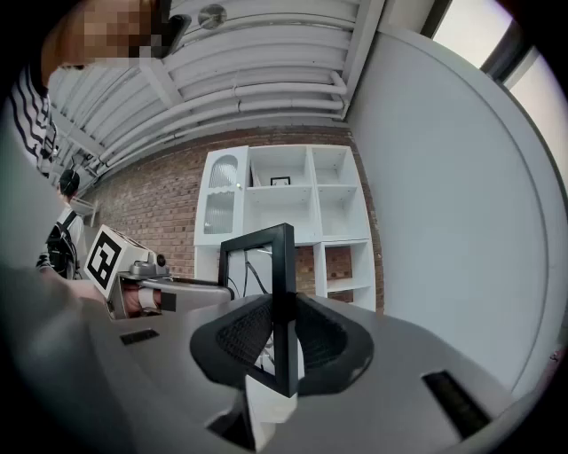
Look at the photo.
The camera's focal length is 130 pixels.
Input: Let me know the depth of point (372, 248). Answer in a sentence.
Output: The estimated depth of point (372, 248) from the camera is 0.675 m.
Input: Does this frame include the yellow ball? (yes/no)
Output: No
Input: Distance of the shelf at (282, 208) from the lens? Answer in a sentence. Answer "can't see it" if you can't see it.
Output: The shelf at (282, 208) sits 0.975 m from the camera.
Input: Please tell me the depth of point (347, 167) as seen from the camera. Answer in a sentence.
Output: The photo places point (347, 167) at a depth of 0.868 m.
